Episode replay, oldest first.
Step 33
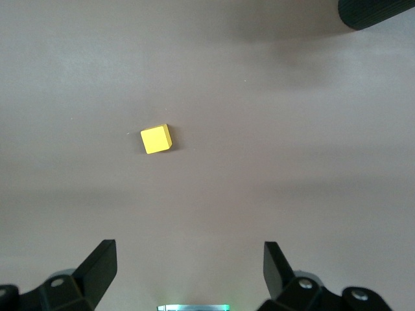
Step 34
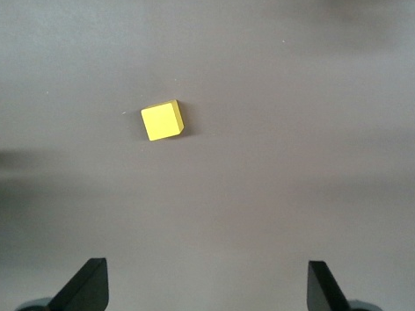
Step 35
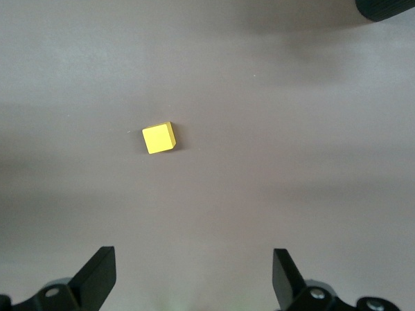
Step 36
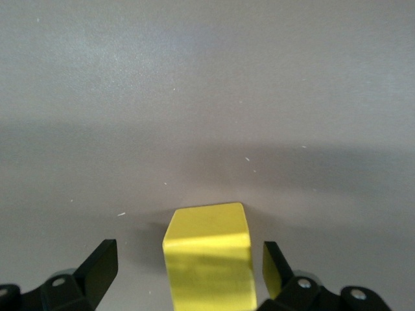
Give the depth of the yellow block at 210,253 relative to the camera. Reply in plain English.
Somewhere near 13.7 cm.

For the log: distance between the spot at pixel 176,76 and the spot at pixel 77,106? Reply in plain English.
It comes to 7.3 cm.

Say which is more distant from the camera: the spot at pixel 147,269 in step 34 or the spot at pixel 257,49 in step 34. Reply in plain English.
That would be the spot at pixel 147,269 in step 34.

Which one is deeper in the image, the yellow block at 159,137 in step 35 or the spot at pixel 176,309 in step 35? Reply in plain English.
The spot at pixel 176,309 in step 35 is more distant.

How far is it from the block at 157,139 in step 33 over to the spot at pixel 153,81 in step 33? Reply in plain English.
12.9 cm

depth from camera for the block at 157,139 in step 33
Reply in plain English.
51.6 cm from the camera.

